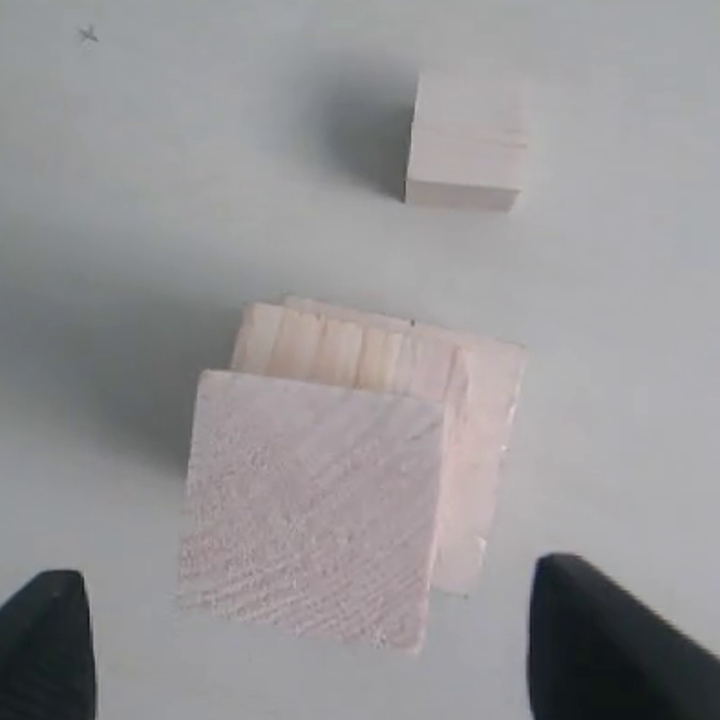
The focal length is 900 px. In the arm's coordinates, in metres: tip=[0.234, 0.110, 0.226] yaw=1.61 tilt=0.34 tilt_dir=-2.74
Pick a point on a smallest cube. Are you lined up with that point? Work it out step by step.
Smallest cube: pixel (466, 158)
Going straight down, the gripper lands at: (333, 545)
Offset right in the image ≈ 0.035 m
Offset up in the image ≈ 0.107 m
Image right, in the arm's axes = (cos(yaw), sin(yaw)) = (cos(1.61), sin(1.61)) = (-0.039, 0.999)
Image up, in the arm's axes = (-sin(yaw), cos(yaw)) = (-0.999, -0.039)
Move = offset right * image right + offset up * image up = 0.035 * (-0.039, 0.999) + 0.107 * (-0.999, -0.039) = (-0.108, 0.031) m
Target = tip + move = (0.234, 0.110) + (-0.108, 0.031) = (0.126, 0.141) m
Length of the move = sqrt((-0.108)^2 + 0.031^2) = 0.112 m
Lined up (within 0.02 m)? 0.112 >= 0.02, so no
